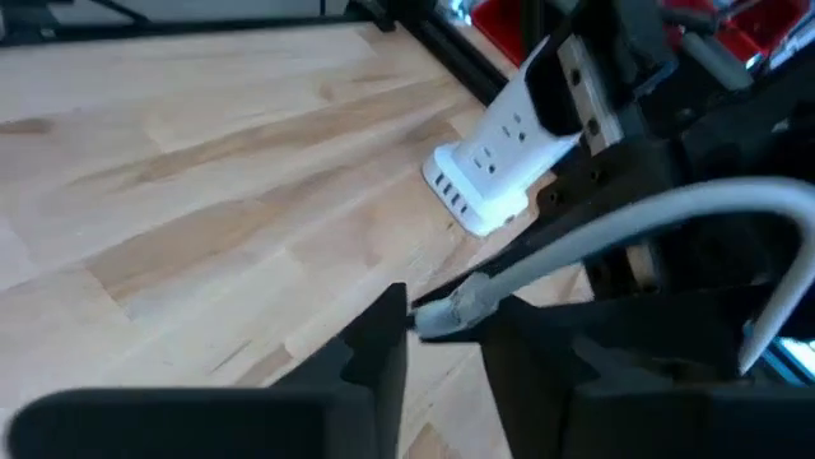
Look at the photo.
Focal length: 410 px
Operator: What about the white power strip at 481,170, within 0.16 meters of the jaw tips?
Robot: No.
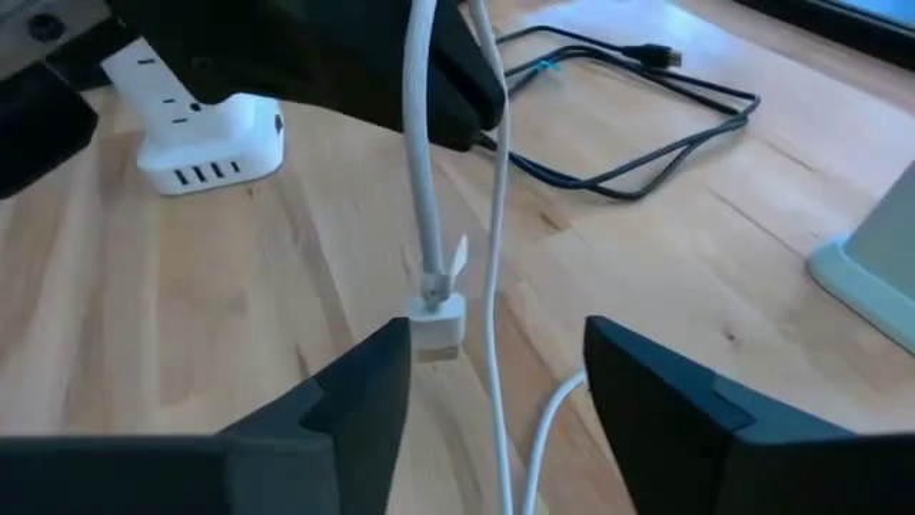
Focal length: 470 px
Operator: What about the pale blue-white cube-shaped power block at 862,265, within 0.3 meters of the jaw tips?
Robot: Yes.
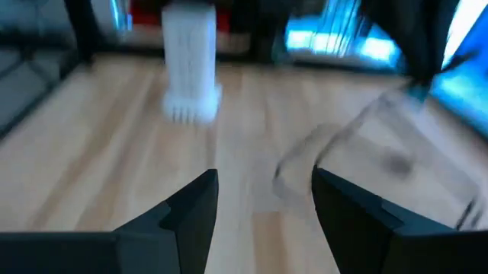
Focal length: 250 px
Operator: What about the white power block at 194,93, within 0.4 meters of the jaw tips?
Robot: Yes.
